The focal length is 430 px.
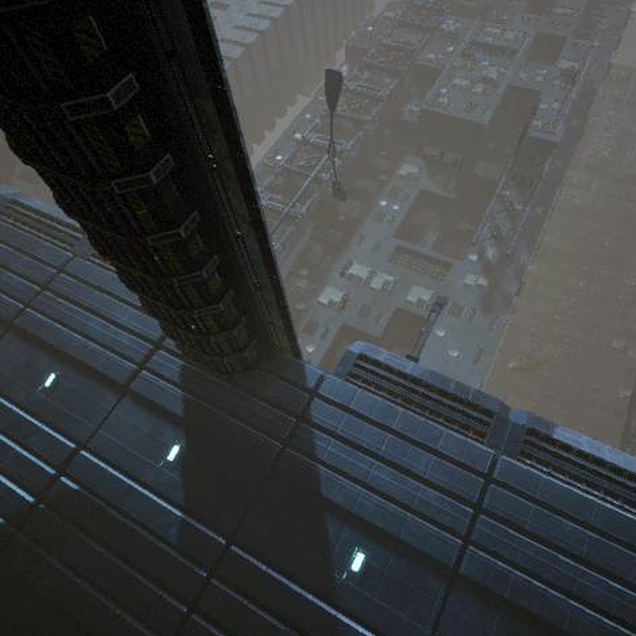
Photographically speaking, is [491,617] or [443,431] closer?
[491,617]

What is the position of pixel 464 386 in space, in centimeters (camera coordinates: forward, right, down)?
(1501, 516, 244)

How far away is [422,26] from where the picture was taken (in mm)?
46537

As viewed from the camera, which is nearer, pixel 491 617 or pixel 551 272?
pixel 491 617

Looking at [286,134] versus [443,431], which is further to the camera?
[286,134]

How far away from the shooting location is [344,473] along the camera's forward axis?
13.0m

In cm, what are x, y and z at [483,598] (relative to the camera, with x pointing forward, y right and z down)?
(1113, 444, 757)

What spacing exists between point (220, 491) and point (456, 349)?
21403 mm

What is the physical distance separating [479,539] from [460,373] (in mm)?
18444

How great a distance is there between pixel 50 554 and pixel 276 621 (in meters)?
7.11

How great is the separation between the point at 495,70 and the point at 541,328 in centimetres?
3253

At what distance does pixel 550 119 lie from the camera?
3693cm

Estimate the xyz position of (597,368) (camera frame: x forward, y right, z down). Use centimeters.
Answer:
(5561, 3659, 677)

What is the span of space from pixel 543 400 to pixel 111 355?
5193 cm

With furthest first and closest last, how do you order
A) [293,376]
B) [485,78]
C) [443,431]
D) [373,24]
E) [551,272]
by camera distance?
[551,272], [373,24], [485,78], [293,376], [443,431]

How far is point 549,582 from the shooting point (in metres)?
11.1

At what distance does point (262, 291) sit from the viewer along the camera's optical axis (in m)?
12.4

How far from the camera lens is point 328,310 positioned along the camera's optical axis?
32.7 meters

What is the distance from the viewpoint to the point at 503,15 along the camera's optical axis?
50.9m

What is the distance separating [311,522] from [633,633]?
28.3 ft

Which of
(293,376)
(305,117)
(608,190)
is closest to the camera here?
(293,376)

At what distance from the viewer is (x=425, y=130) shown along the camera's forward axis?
4059 centimetres

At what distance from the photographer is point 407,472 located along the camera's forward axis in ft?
42.1
